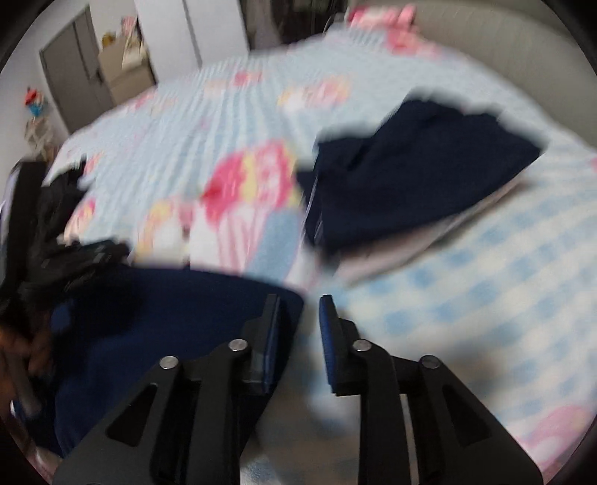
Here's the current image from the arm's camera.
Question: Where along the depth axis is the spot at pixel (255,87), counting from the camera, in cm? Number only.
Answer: 48.5

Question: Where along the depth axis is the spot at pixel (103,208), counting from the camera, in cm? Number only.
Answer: 27.0

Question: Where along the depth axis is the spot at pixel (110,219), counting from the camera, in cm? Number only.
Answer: 24.7

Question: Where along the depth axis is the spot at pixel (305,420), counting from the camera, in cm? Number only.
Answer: 9.4

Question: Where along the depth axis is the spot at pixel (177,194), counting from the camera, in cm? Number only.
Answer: 24.6

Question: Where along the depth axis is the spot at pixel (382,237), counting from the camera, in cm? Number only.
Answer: 12.3

